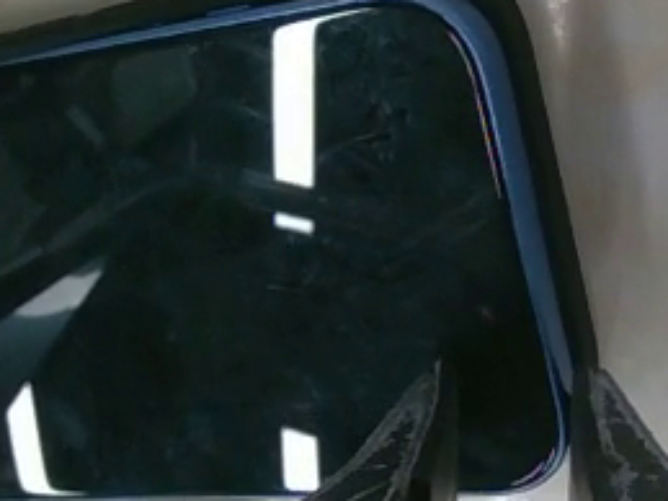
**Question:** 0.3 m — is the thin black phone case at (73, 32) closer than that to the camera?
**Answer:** Yes.

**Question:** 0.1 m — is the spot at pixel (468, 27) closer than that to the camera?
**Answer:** No.

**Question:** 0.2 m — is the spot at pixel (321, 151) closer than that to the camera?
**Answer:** Yes.

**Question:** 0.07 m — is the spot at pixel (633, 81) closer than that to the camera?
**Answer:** No.

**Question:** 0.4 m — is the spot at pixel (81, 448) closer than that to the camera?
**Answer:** Yes.

